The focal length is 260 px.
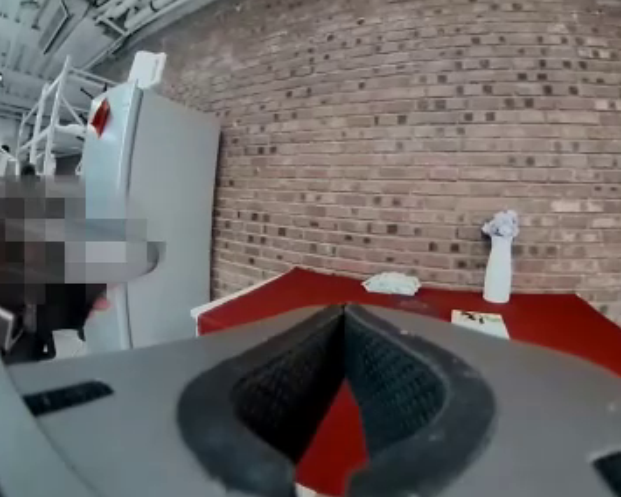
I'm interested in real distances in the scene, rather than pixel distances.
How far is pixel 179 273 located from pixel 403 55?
1476 mm

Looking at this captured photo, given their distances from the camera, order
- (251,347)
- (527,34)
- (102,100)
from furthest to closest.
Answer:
(102,100), (527,34), (251,347)

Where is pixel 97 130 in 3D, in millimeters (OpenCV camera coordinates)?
(-995, -470, 964)

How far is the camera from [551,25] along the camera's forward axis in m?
0.557

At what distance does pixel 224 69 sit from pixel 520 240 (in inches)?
70.70

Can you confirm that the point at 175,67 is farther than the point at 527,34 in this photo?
Yes

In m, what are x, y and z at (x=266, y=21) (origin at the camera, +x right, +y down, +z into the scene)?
(-0.296, -1.282, 1.166)

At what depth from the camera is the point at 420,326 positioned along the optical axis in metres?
0.098

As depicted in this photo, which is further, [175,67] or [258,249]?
[175,67]

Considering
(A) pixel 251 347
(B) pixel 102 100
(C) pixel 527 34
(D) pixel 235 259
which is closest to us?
(A) pixel 251 347

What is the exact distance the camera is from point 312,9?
1.030m

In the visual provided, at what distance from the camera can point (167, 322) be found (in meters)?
1.263

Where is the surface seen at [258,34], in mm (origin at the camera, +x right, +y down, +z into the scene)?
(-346, -1216, 1205)

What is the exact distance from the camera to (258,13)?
118.6cm

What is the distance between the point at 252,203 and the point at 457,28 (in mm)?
1294

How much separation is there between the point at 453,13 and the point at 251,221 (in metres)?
1.415

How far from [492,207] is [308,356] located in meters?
1.035

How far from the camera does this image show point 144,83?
3.202ft

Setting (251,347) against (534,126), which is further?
(534,126)

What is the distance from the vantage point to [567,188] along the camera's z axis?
70.5 cm

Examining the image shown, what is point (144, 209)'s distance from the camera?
105.5 cm

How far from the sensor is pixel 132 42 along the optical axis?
74.67 inches

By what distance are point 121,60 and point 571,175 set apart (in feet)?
12.062
